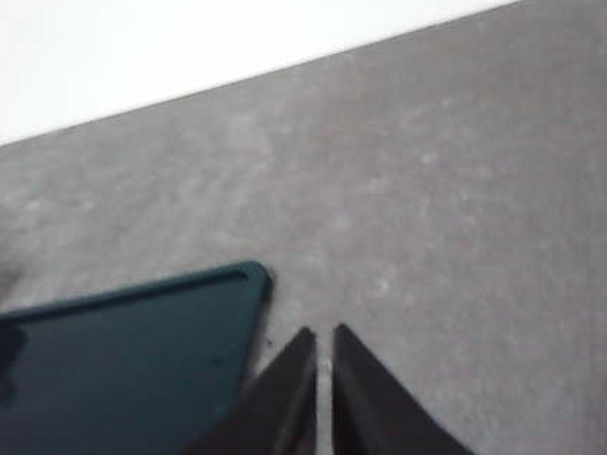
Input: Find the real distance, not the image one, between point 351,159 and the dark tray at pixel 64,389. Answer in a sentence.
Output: Point 351,159 and the dark tray at pixel 64,389 are 26.5 cm apart.
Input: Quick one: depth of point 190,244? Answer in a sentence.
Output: From the viewpoint of this photo, point 190,244 is 50.1 cm away.
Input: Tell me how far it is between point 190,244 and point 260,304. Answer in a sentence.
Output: A straight line from point 190,244 to point 260,304 would be 11.6 cm long.
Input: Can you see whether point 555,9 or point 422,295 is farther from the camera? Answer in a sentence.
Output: Seen from the camera, of point 555,9 and point 422,295 the further one is point 555,9.
